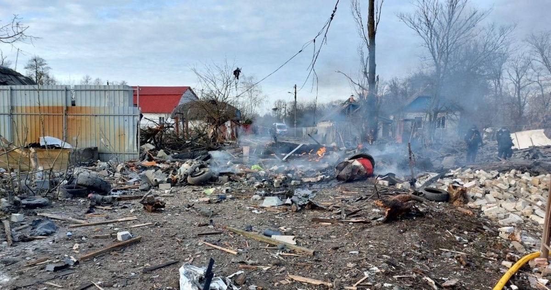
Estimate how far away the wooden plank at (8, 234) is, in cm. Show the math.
Opposite edges: (5, 219), (11, 245)
Actual size ≈ 39.9 cm
Apparent size = √((11 − 5)² + (245 − 219)²) = 27 px
Focal length ≈ 320 px
Depth = focal length × actual size ÷ apparent size = 320 × 39.9 ÷ 27 = 472.9 cm
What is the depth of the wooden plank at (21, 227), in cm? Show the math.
Opposite edges: (12, 230), (29, 224)
Actual size ≈ 29.4 cm
Apparent size = √((29 − 12)² + (230 − 224)²) = 18 px
Depth = focal length × actual size ÷ apparent size = 320 × 29.4 ÷ 18 = 522.7 cm
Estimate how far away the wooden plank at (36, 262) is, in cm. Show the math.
Opposite edges: (24, 266), (48, 257)
Actual size ≈ 32.2 cm
Apparent size = √((48 − 24)² + (266 − 257)²) = 26 px
Depth = focal length × actual size ÷ apparent size = 320 × 32.2 ÷ 26 = 396.3 cm
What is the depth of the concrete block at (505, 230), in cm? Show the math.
Opposite edges: (497, 229), (514, 229)
Actual size ≈ 26.6 cm
Apparent size = 514 − 497 = 17 px
Depth = focal length × actual size ÷ apparent size = 320 × 26.6 ÷ 17 = 500.7 cm
